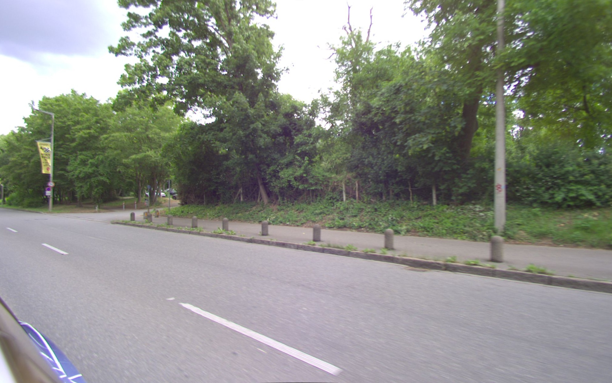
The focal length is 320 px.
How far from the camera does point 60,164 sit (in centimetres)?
3844

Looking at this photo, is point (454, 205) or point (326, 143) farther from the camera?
point (326, 143)

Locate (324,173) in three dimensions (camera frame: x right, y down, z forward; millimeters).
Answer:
(1237, -848, 16724)

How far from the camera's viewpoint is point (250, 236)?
472 inches

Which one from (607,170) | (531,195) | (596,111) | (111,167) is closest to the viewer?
(607,170)

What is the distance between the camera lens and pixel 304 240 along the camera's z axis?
10829 millimetres

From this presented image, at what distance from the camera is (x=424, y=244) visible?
9.18 meters

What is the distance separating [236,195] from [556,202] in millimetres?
17209

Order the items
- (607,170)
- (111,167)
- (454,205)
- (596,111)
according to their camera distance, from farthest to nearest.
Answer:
1. (111,167)
2. (596,111)
3. (454,205)
4. (607,170)

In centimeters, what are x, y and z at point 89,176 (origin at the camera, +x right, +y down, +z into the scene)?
(-2352, -145, 3531)

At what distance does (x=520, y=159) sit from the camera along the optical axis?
10.6 m

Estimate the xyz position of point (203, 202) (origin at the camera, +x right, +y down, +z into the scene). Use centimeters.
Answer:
(-742, 85, 2404)

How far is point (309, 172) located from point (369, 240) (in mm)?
7226

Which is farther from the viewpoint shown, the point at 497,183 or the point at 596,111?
the point at 596,111

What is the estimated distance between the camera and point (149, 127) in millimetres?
34735

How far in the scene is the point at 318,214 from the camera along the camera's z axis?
15.4 metres

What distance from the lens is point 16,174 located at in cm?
4116

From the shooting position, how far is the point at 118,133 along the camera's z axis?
129 ft

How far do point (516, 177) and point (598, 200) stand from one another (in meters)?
2.16

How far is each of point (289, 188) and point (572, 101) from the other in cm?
1370

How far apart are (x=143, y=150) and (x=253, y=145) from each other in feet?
71.2

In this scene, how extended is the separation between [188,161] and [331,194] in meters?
10.5

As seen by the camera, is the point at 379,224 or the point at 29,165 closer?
the point at 379,224
